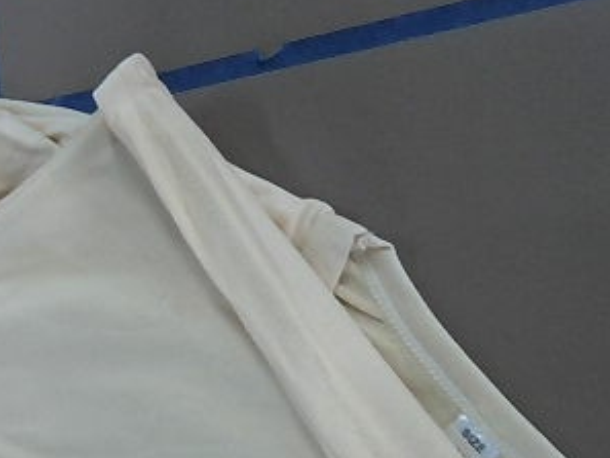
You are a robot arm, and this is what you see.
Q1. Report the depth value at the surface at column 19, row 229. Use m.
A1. 0.355m

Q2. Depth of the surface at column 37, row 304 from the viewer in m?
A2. 0.354m

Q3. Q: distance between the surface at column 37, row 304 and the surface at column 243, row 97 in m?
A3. 0.113m

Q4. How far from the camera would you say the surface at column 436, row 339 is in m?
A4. 0.343m

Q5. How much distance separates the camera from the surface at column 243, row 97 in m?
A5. 0.381m

